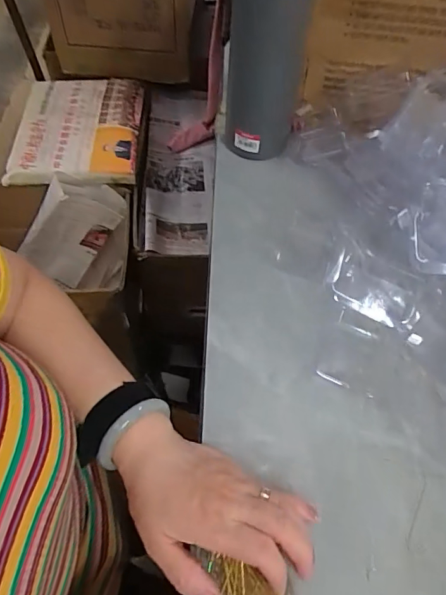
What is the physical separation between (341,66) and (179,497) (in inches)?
20.14

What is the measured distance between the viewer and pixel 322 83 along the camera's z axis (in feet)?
1.863

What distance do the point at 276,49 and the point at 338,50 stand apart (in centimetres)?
7.4

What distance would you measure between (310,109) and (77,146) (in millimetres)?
612

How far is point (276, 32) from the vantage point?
20.30 inches

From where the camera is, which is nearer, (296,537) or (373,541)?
(296,537)

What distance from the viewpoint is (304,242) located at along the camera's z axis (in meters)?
0.503

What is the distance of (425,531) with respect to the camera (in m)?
0.349

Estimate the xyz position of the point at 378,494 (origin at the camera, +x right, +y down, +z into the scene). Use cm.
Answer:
(12.7, 16.1, 36.3)

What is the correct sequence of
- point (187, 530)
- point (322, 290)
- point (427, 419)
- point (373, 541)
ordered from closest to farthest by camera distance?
point (187, 530), point (373, 541), point (427, 419), point (322, 290)

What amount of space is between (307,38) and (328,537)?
1.703 feet

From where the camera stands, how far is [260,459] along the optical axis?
37.1cm

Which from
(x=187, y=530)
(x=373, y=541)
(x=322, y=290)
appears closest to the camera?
(x=187, y=530)

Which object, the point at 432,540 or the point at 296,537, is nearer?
the point at 296,537

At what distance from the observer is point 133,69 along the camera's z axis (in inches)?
44.73

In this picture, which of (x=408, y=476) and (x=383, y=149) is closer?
(x=408, y=476)

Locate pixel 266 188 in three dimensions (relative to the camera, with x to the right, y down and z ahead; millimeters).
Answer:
(53, -133, 548)

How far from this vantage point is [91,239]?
3.554 feet

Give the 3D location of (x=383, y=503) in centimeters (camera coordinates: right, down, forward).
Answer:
(12.9, 16.6, 35.9)

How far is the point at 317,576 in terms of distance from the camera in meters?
0.326

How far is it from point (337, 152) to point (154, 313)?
2.383 ft

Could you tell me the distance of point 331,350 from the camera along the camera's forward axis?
0.430 meters

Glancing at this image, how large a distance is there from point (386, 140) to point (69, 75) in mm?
991
